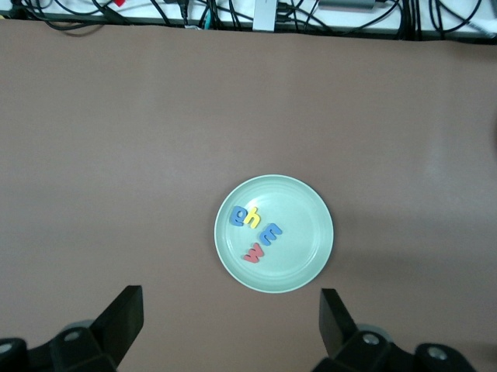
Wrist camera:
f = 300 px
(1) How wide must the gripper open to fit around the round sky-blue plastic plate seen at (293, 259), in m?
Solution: 0.200 m.
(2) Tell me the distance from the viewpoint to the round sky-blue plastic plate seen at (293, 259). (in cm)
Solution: 52.1 cm.
